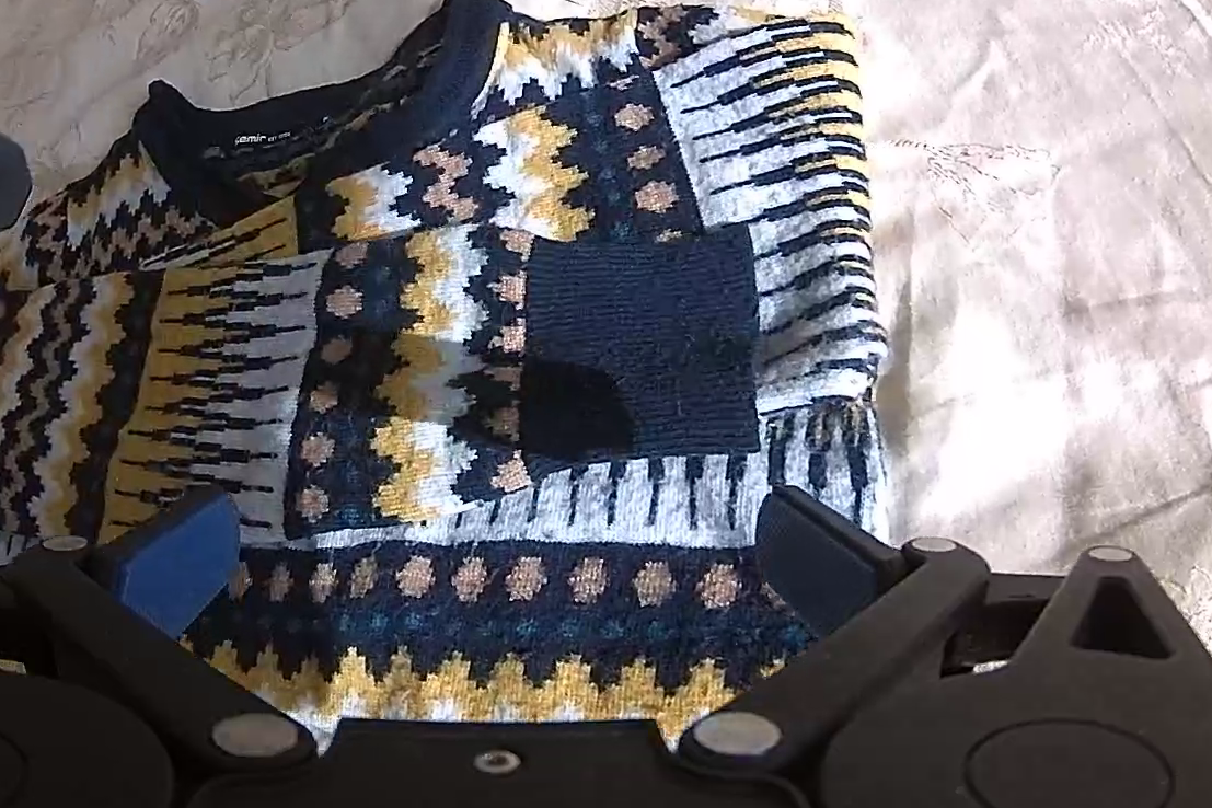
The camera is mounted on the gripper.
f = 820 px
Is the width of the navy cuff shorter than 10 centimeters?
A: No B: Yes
B
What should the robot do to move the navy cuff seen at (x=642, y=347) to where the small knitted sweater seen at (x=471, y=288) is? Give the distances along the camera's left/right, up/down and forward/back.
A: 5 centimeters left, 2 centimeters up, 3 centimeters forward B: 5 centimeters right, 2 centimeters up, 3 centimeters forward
A
